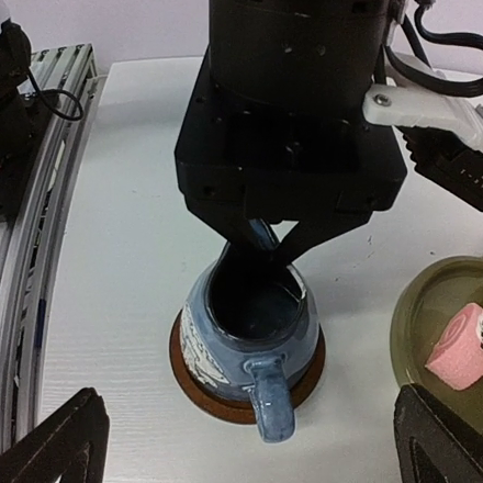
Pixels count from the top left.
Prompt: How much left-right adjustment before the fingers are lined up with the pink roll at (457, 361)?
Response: Right: 14.3 cm.

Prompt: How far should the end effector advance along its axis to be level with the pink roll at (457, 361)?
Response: 9.4 cm.

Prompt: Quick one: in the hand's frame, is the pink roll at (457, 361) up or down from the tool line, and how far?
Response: Down: 9.9 cm.

